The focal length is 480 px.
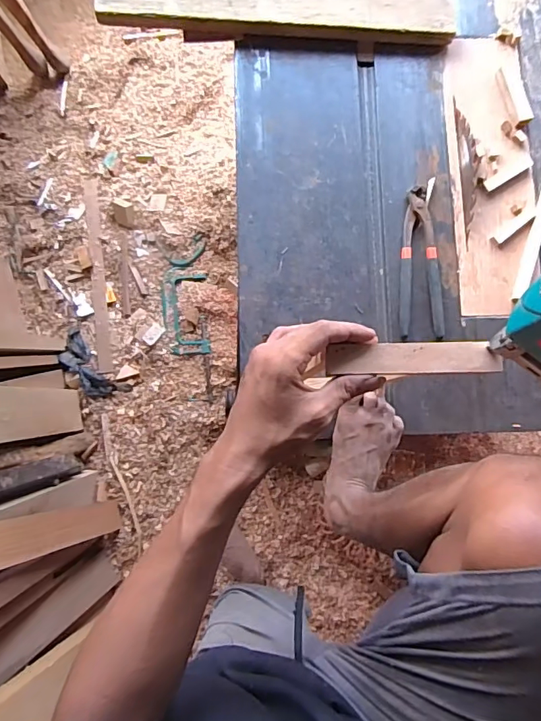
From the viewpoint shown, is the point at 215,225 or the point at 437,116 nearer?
the point at 437,116

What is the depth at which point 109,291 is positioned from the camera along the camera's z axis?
134.6cm

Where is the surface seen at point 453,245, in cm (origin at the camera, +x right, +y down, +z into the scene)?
(27.6, -17.3, 72.4)

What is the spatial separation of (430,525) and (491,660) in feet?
0.316

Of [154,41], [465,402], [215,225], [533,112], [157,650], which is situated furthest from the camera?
[154,41]

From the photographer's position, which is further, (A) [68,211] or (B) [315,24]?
(A) [68,211]

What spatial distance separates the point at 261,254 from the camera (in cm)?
69.0

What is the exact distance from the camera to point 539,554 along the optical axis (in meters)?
0.269

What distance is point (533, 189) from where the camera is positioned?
0.748m

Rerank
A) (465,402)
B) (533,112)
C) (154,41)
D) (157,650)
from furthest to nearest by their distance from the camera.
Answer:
(154,41), (533,112), (465,402), (157,650)

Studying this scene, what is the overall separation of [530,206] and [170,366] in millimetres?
933

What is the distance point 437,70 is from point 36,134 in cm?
123.0

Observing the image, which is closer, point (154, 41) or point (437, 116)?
point (437, 116)

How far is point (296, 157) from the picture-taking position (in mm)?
715

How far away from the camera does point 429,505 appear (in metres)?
0.383

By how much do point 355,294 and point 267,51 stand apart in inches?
15.71

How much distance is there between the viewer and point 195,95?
4.752ft

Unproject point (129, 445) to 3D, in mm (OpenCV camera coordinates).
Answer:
(-378, 229, 1294)

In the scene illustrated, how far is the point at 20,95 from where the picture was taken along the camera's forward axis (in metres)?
1.544

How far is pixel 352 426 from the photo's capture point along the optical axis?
24.94 inches

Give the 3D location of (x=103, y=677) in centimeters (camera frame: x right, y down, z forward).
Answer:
(-11.0, 20.9, 31.7)

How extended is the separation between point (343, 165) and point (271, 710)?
2.214ft

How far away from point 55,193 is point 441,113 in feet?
3.514
